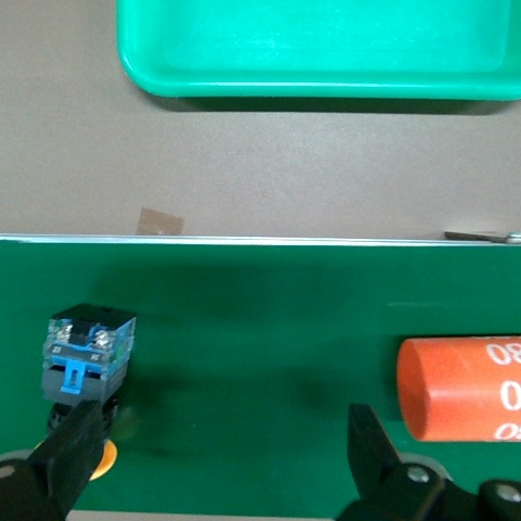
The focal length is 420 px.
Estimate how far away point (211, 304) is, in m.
0.211
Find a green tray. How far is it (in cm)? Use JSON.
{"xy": [457, 49], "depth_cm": 25.4}
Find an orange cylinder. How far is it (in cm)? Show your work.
Pixel: (484, 388)
Opposite edges: (499, 337), (499, 440)
Span in the image = 440 − 337 = 103 px
Physical span ≈ 4.5 cm
Depth = focal length × physical span ÷ span in the image = 420 × 4.5 ÷ 103 = 18.3 cm
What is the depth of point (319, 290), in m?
0.208
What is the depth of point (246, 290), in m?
0.209
